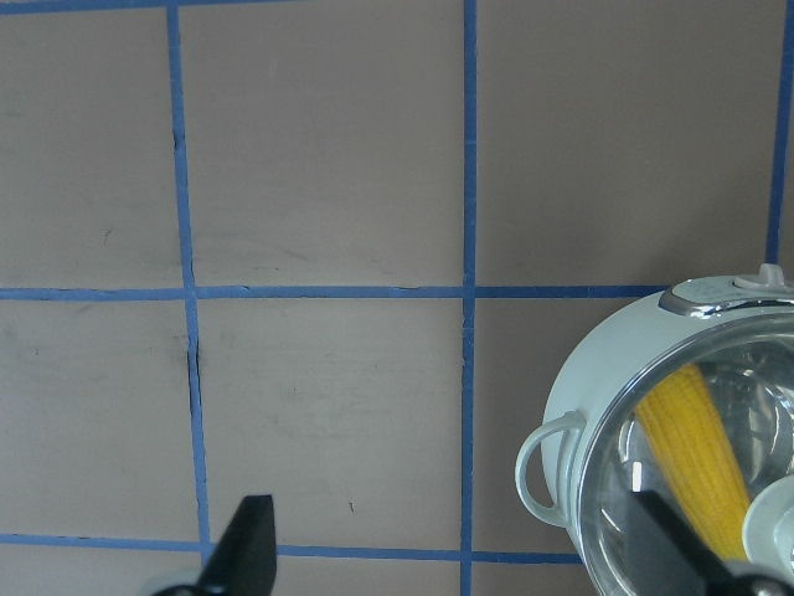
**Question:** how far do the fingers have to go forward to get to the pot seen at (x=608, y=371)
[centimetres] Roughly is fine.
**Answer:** In the gripper's forward direction, the gap from the tips to the pot seen at (x=608, y=371) measures 21 cm.

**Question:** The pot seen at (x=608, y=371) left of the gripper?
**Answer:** no

